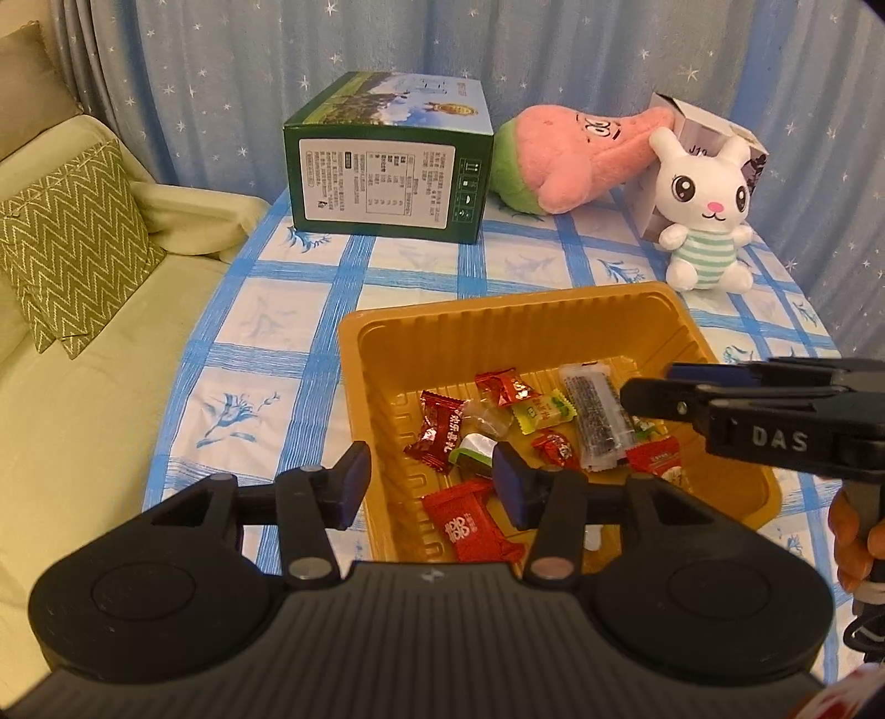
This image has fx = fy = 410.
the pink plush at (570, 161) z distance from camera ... 40.4 centimeters.
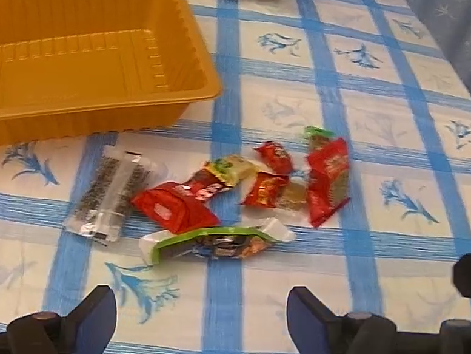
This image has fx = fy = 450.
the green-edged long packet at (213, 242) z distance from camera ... 33.0 centimeters.
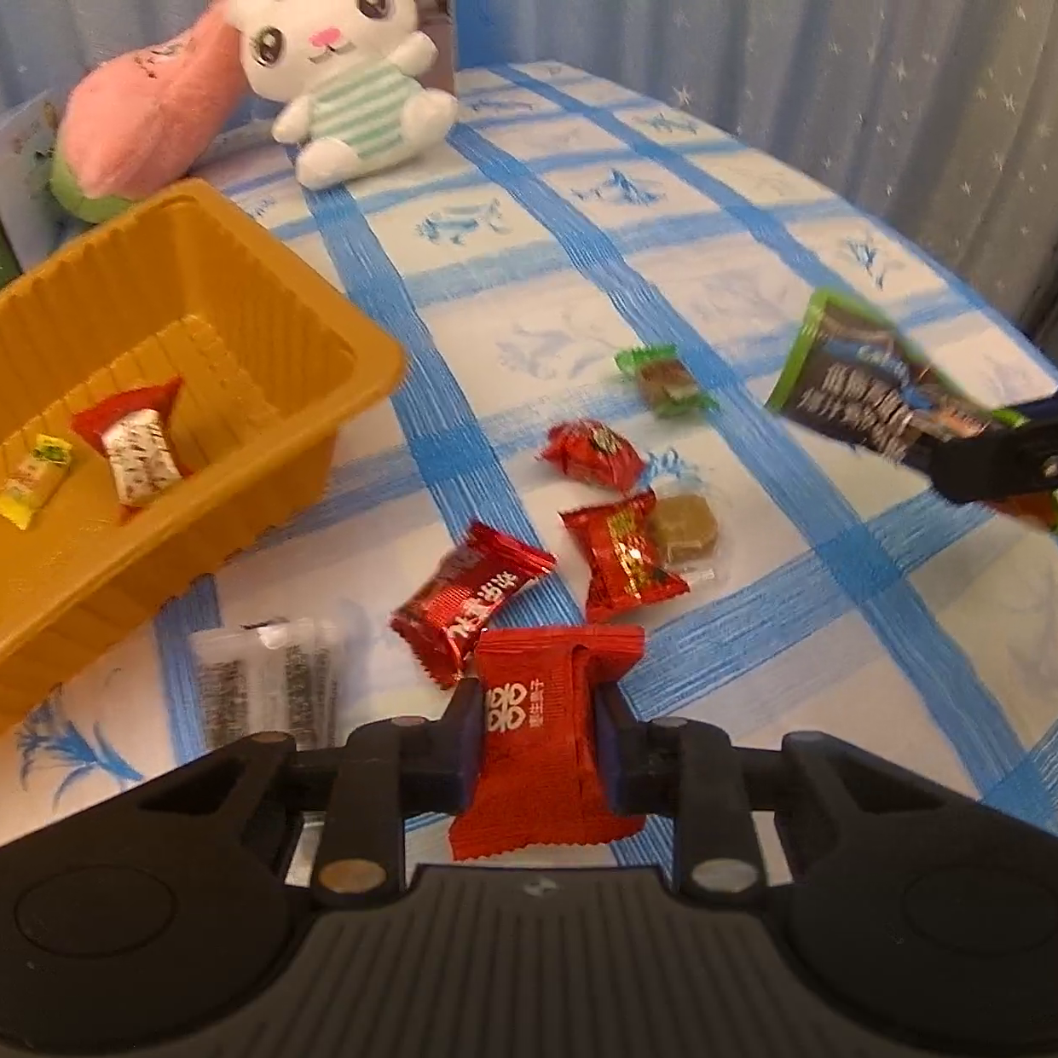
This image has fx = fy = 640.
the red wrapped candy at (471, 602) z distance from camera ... 19.2 centimeters.
